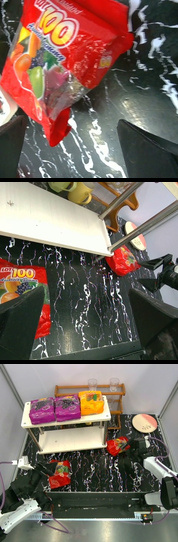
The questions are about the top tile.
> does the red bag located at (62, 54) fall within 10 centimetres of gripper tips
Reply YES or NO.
YES
